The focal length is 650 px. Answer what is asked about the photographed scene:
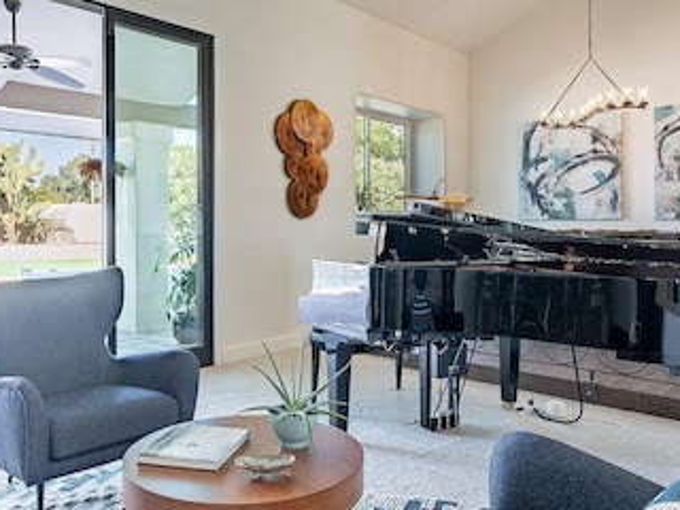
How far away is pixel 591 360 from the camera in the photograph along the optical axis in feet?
15.7

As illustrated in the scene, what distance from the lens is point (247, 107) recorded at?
204 inches

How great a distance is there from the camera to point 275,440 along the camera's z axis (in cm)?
218

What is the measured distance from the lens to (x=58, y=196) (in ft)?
25.6

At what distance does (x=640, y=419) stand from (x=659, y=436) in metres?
0.30

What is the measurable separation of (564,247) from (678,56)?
469 centimetres

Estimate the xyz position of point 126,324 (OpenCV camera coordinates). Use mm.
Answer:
(-1576, 503, 4734)

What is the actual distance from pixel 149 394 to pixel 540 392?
262 centimetres

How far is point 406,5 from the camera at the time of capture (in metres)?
6.40

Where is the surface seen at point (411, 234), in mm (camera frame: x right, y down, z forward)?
(334, -100, 3108)

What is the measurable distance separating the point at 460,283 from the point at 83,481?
1.75m

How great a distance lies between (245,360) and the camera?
513cm

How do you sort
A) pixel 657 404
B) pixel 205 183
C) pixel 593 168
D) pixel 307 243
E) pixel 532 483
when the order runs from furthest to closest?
pixel 593 168, pixel 307 243, pixel 205 183, pixel 657 404, pixel 532 483

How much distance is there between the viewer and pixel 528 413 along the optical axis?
381 centimetres

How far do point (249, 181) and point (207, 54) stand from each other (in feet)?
3.42

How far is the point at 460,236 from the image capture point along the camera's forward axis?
10.4 feet

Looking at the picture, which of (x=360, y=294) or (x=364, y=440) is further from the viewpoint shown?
(x=360, y=294)

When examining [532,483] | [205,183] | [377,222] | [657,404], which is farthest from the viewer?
[205,183]

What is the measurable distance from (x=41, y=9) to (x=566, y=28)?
539cm

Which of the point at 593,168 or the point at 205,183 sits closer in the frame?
the point at 205,183

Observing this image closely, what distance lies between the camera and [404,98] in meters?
6.95

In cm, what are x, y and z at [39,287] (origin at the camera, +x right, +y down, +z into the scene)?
(-134, 14, 285)

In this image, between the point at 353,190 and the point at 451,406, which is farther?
the point at 353,190
